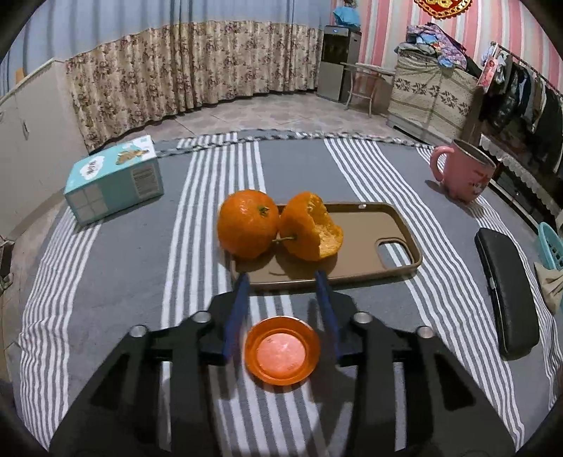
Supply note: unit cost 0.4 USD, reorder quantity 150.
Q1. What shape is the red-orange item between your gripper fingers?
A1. Round

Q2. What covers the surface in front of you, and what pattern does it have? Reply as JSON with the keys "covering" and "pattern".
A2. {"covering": "cloth", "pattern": "stripes"}

Q3. Ranking the pink mug seen at x=463, y=172 and point x=283, y=88 by distance from the camera, which comes out farther?
A3. point x=283, y=88

Q4. How far is the spot seen at x=369, y=243 located from the spot seen at x=310, y=232? Report lengths in centimeters.
A4. 7.1

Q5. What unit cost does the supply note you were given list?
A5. 0.4 USD

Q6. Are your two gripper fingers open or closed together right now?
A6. Open

Q7. Which of the spot seen at x=310, y=232 and the spot seen at x=369, y=243 is at the greater distance from the camera?
A7. spot seen at x=369, y=243

